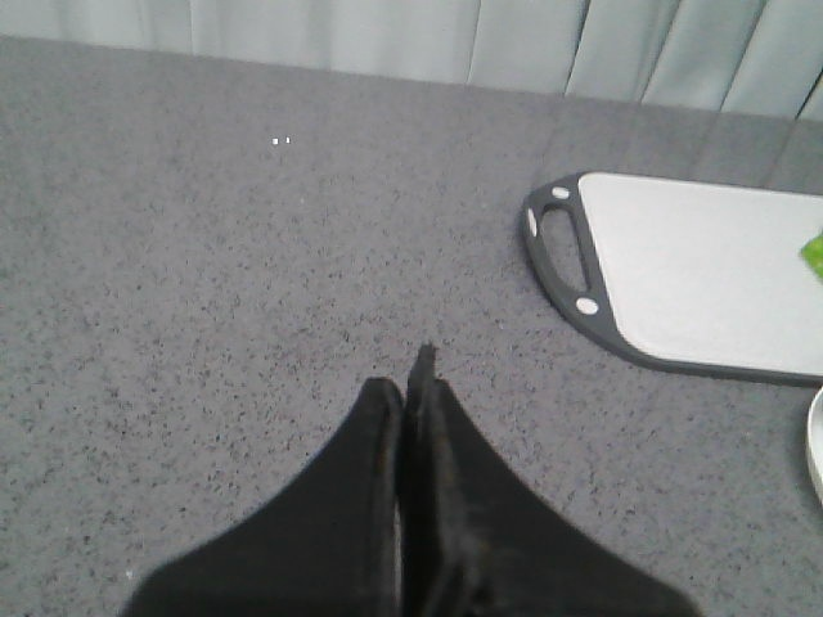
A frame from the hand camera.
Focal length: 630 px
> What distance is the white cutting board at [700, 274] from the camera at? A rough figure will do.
approx. 48 centimetres
